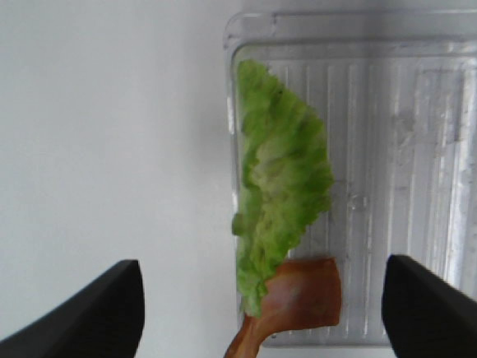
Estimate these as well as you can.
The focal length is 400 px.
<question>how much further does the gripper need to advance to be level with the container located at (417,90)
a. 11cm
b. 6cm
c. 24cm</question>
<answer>a. 11cm</answer>
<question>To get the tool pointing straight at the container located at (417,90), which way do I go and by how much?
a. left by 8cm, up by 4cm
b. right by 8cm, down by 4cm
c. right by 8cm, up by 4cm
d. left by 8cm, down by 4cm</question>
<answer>c. right by 8cm, up by 4cm</answer>
